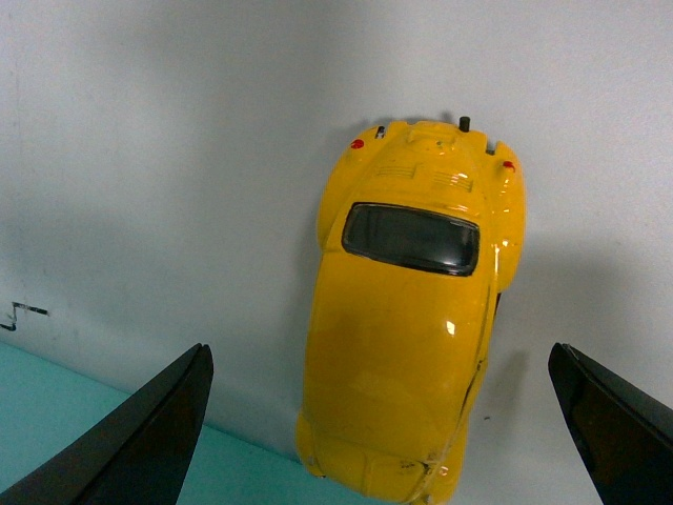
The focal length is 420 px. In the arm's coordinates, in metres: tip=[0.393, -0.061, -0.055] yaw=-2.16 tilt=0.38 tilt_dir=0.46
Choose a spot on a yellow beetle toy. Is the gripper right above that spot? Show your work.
Yellow beetle toy: at (415, 315)
Where the gripper would land: (372, 346)
Offset right in the image: about 0.011 m
Offset up in the image: about 0.017 m
Image right, in the arm's axes = (cos(yaw), sin(yaw)) = (cos(-2.16), sin(-2.16)) = (-0.556, -0.831)
Image up, in the arm's axes = (-sin(yaw), cos(yaw)) = (0.831, -0.556)
Move = offset right * image right + offset up * image up = 0.011 * (-0.556, -0.831) + 0.017 * (0.831, -0.556) = (0.008, -0.019) m
Goal = tip + move = (0.393, -0.061) + (0.008, -0.019) = (0.401, -0.080) m
Distance to move = sqrt(0.008^2 + (-0.019)^2) = 0.021 m
Lined up (within 0.02 m)? 0.021 >= 0.02, so no
